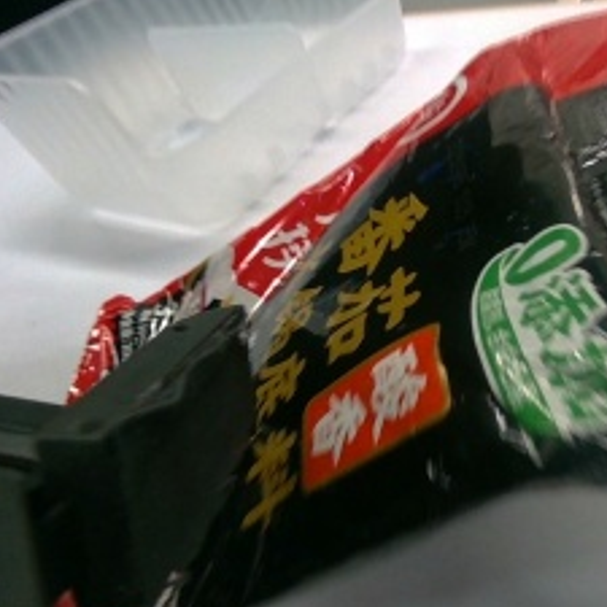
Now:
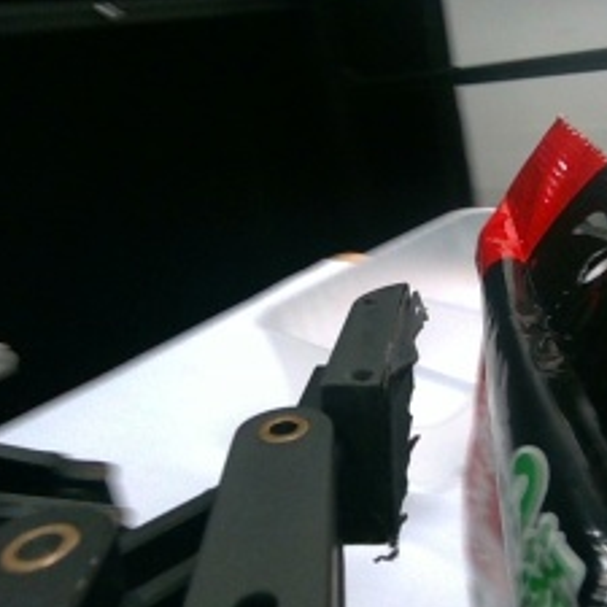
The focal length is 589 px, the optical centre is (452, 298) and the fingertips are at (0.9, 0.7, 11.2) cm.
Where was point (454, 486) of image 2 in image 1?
[239, 224]
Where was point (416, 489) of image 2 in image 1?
[196, 232]
